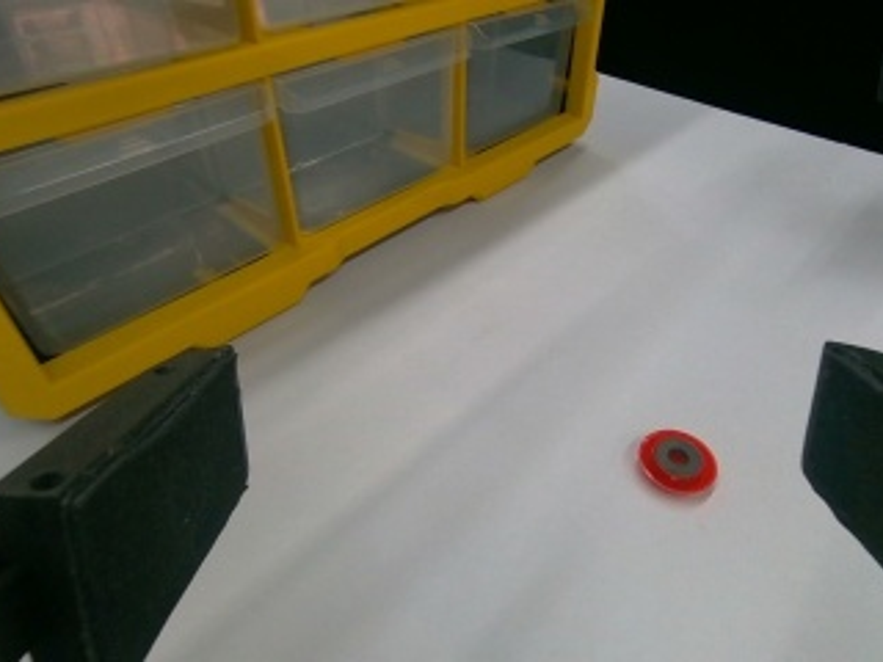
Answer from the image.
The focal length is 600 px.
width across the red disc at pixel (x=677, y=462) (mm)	28
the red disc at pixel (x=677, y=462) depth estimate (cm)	22.8
